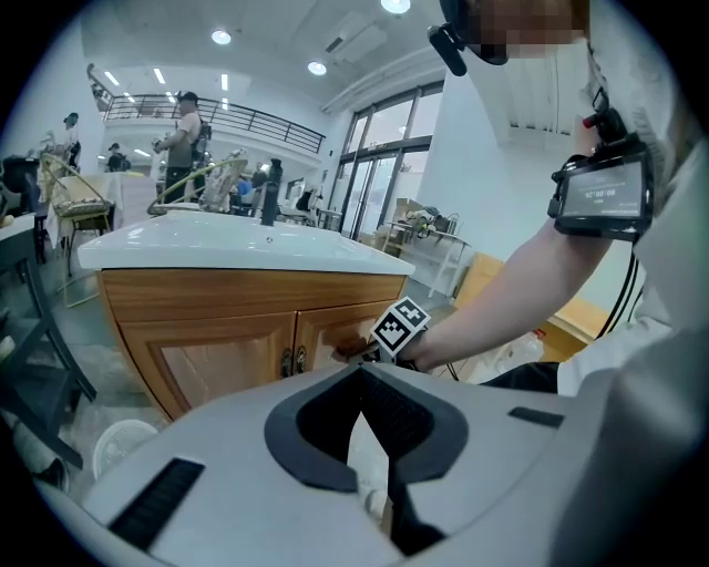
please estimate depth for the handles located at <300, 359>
Approximately 1.1 ft

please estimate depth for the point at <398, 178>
Approximately 10.9 ft

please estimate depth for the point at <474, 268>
Approximately 6.4 ft

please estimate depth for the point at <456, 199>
Approximately 7.1 ft

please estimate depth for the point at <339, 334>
Approximately 1.2 ft

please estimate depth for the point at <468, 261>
Approximately 6.8 ft

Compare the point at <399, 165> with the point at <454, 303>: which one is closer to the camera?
The point at <454, 303>

